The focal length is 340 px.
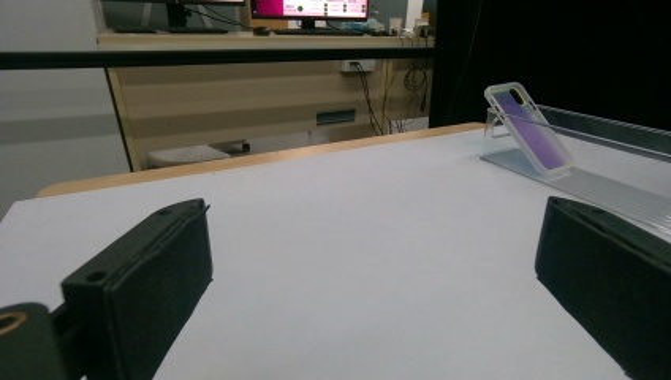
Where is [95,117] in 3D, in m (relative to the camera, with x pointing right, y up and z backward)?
(-0.831, 0.249, -1.184)

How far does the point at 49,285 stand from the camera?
9.46 inches

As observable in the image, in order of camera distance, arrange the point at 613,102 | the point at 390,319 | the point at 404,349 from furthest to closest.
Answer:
the point at 613,102, the point at 390,319, the point at 404,349

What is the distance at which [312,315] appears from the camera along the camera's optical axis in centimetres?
22.3

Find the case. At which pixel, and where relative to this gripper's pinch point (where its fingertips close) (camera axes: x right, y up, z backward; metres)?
(529,125), offset (0.252, 0.092, -0.346)

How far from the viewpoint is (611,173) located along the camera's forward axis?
45.8 centimetres

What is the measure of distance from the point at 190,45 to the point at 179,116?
273mm

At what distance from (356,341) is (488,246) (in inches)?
6.24

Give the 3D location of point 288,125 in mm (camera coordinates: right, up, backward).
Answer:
(-209, 292, -1579)

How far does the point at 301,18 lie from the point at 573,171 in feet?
5.244

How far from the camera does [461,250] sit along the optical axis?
29.2cm

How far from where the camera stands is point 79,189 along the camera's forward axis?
16.63 inches

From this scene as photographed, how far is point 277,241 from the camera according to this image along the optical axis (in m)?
0.298

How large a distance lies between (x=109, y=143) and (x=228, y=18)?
3.033 feet

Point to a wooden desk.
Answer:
[261, 87]

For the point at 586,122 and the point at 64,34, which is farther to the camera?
the point at 64,34

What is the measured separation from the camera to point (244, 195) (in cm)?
37.6

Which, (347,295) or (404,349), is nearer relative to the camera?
(404,349)

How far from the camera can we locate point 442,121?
1511 millimetres
